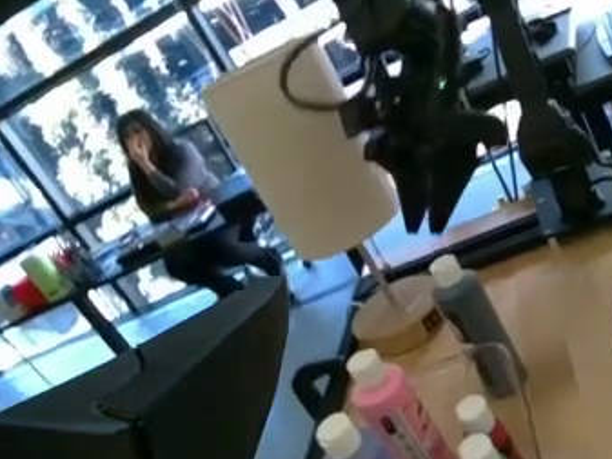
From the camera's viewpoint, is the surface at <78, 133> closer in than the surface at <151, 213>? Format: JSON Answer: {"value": false}
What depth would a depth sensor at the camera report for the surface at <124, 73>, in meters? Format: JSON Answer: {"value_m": 3.67}
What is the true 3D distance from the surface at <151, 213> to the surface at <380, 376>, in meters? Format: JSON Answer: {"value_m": 2.52}
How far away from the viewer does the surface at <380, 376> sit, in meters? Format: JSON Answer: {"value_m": 0.49}
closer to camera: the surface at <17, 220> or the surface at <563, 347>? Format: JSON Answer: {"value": "surface at <563, 347>"}
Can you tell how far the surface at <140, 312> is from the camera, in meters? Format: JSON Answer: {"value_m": 4.24}
